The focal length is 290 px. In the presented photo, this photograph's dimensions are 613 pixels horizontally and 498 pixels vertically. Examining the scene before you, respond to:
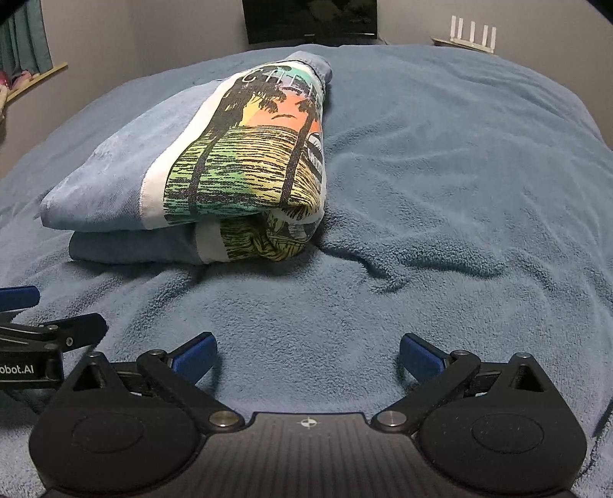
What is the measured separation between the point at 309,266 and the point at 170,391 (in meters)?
0.156

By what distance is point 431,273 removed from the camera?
214 mm

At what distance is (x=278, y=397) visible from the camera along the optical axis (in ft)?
0.505

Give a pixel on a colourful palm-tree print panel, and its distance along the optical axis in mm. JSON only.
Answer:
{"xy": [252, 153], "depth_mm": 186}

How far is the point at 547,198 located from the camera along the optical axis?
243 mm

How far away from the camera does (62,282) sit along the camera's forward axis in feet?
0.690

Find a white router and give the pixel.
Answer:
(473, 32)

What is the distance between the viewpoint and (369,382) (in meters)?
0.160

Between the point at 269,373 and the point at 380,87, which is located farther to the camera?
the point at 380,87

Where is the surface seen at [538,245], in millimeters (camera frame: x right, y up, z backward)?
(227, 21, -210)

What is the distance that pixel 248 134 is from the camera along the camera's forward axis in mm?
200

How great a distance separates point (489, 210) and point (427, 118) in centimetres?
20.3

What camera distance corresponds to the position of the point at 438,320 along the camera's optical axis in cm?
18.9

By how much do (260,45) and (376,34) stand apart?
733 millimetres

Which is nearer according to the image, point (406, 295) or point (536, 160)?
point (406, 295)

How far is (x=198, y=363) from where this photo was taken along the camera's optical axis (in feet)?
0.360

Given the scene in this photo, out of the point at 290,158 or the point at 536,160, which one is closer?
the point at 290,158

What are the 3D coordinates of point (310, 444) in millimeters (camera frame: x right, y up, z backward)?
(1, -37, -51)

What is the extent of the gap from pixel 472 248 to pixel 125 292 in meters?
0.291
